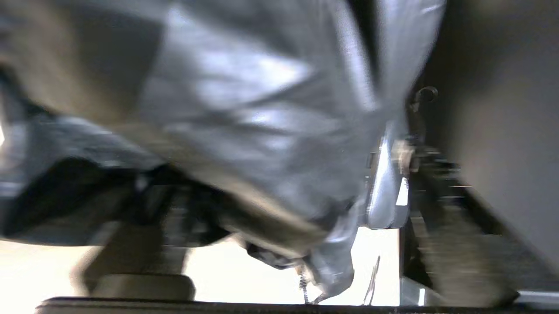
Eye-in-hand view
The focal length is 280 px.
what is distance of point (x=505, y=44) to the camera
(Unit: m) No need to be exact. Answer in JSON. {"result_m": 0.28}
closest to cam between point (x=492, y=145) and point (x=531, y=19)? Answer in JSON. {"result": "point (x=531, y=19)"}
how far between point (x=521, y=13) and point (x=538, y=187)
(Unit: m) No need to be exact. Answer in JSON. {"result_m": 0.19}
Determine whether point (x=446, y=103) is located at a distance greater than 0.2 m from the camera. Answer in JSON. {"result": true}
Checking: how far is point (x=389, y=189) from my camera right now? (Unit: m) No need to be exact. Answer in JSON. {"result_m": 0.24}
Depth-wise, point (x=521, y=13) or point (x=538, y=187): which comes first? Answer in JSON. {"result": "point (x=521, y=13)"}
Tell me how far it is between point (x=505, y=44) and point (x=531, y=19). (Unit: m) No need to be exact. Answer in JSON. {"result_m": 0.03}
